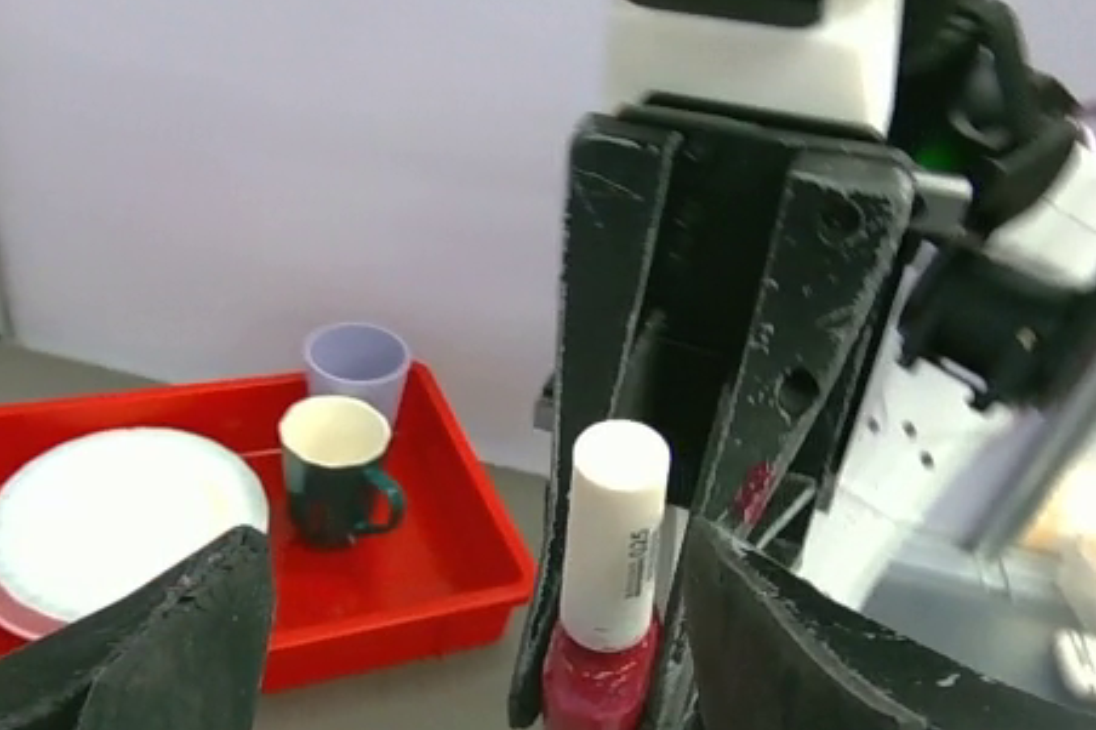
1. If each had a box made to fit it snugly and you swapped their boxes, which would not fit in its new box, the white cap @ column 619, row 457 or the dark mug @ column 335, row 440?
The dark mug.
2. To bring the dark mug @ column 335, row 440 into the middle of the view after focusing on the white cap @ column 619, row 457, should I tell the operator to pan right or left?
Left.
3. When the white cap @ column 619, row 457 is spotted after the lilac cup @ column 355, row 360 during a straight side-to-side glance across the photo, toward which side, right or left, is the glance moving?
Right.
4. If the camera were level and pointing due south, would the red tray @ column 350, row 626 be toward the east or west?
East.
5. If this scene were split into depth-ordered layers for compositing, would the layer for the dark mug @ column 335, row 440 sit below the layer for the white cap @ column 619, row 457?
Yes.
6. Would a gripper entering from the right border of the photo reach the red tray @ column 350, row 626 sooner than one entering from the left border?
No.
